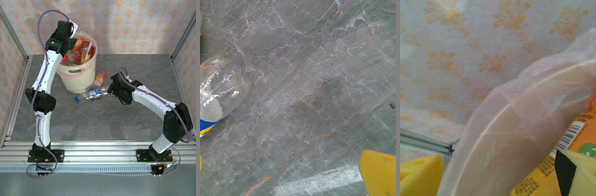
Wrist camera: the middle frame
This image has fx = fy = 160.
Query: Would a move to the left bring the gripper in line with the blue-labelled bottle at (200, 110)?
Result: yes
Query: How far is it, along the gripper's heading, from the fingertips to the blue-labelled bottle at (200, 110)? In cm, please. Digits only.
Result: 8.7
